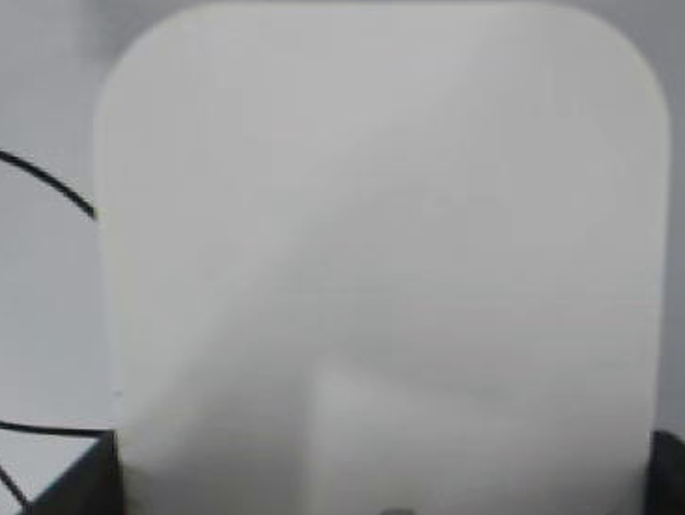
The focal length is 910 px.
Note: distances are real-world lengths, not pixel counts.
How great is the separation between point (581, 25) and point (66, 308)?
0.09 metres

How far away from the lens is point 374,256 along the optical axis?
0.10 m

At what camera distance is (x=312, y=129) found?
94 mm

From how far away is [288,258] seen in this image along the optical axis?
9.6 cm

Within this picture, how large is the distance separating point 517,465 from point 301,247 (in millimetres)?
34

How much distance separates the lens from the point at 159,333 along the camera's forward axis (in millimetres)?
98

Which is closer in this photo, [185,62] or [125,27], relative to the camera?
[185,62]

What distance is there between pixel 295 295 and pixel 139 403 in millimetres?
21

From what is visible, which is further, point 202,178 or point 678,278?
point 678,278

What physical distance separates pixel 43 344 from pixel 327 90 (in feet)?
0.24

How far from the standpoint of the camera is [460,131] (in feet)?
0.30

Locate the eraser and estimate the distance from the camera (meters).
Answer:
[381,292], 0.096 meters

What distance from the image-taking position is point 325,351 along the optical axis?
0.10m

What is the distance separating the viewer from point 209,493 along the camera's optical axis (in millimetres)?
100

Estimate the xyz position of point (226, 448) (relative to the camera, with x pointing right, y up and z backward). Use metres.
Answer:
(-0.012, -0.021, -0.099)

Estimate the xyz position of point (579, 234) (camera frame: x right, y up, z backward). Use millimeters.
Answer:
(25, 2, -94)

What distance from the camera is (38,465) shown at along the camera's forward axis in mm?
150
